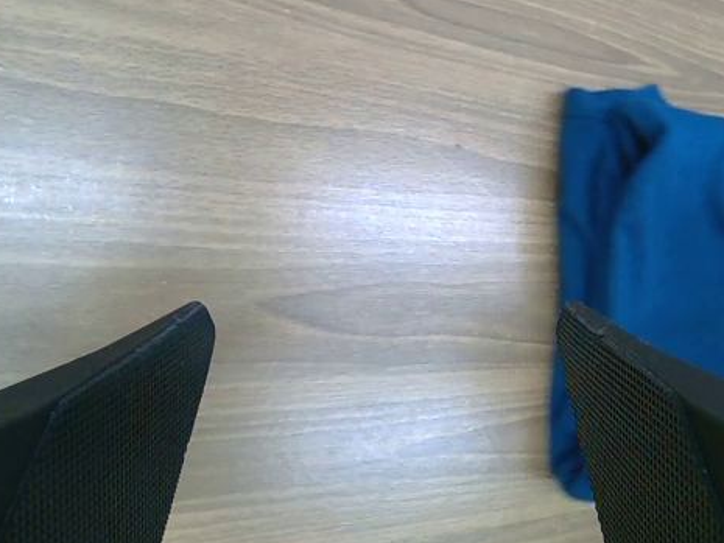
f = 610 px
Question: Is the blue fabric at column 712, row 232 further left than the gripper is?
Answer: Nope

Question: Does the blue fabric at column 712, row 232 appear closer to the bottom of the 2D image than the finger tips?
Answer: Nope

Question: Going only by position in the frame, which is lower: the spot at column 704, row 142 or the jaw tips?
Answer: The jaw tips

